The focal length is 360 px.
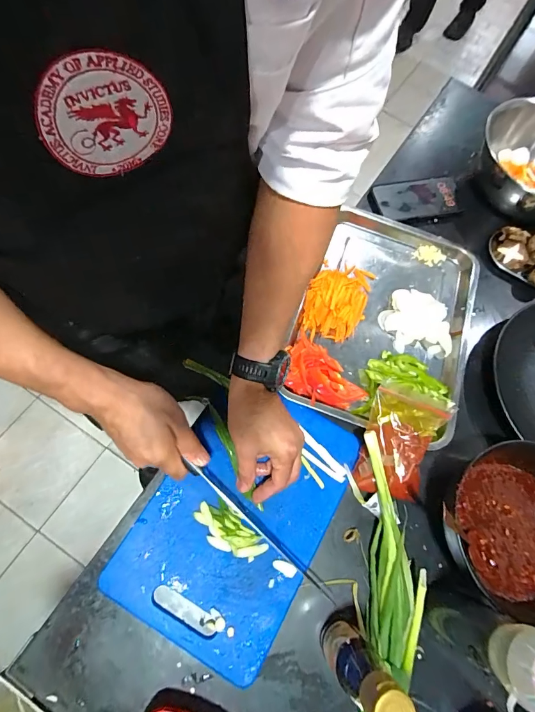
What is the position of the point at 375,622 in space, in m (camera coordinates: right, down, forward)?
(0.121, 0.297, 0.400)

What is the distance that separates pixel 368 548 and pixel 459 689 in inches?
6.43

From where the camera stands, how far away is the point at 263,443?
0.386 metres

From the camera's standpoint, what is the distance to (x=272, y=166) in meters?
0.299

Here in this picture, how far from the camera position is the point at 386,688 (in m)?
0.274

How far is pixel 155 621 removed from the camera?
1.258 ft

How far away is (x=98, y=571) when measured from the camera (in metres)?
0.397

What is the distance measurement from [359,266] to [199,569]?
47.6 centimetres

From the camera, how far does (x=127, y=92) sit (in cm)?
17.0

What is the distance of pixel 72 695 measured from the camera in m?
0.360

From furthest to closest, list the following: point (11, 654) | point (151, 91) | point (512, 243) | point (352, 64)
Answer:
1. point (11, 654)
2. point (512, 243)
3. point (352, 64)
4. point (151, 91)

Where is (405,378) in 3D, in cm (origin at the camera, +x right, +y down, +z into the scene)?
(18.8, 3.1, 48.8)

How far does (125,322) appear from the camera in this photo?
1.525ft

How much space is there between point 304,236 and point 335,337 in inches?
9.19

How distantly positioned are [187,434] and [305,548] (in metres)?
0.196

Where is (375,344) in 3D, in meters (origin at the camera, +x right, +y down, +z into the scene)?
(0.160, -0.017, 0.531)

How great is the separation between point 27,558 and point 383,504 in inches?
45.75

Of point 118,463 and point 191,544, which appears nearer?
point 191,544

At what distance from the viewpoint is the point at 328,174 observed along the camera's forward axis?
11.32 inches

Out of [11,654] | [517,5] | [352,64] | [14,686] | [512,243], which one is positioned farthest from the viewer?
[517,5]

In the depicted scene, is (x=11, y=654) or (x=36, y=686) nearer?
(x=36, y=686)

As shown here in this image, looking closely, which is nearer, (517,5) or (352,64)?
(352,64)

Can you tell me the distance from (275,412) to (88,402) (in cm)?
18.9
